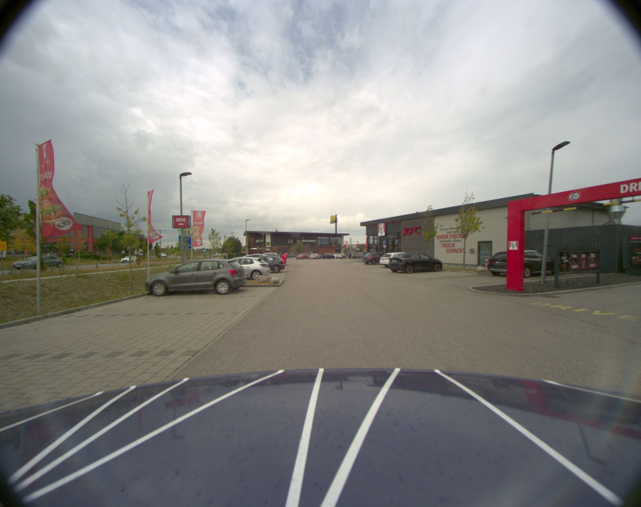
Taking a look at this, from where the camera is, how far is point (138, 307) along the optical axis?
7.66m

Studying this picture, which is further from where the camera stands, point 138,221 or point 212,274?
point 138,221

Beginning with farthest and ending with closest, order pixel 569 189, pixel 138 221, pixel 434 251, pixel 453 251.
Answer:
pixel 434 251 → pixel 453 251 → pixel 138 221 → pixel 569 189

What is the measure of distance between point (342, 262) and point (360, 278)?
63.9 ft

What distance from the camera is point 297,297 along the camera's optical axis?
8.89 meters

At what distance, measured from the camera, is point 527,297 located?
7.60 m

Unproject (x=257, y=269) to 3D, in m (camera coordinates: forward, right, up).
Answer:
(13.68, -3.93, -0.79)

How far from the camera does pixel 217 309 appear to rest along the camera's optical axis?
7205 millimetres

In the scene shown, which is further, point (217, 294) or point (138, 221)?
point (138, 221)

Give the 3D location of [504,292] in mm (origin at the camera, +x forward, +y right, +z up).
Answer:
(8188, 6638, -1327)

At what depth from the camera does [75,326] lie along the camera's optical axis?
561 cm

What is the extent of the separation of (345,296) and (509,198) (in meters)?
18.2

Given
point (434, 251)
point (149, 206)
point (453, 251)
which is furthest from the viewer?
point (434, 251)

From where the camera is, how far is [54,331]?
17.1ft

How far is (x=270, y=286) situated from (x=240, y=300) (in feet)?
9.82

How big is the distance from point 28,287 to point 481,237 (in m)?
31.5

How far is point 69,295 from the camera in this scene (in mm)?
12741

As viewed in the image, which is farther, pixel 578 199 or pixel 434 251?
pixel 434 251

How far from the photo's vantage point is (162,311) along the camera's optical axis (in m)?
7.10

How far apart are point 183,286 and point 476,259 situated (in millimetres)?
23556

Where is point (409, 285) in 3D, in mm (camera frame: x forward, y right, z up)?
(11275, 4373, -1456)

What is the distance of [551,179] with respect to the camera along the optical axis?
398 inches

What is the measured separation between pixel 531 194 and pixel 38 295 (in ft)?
103
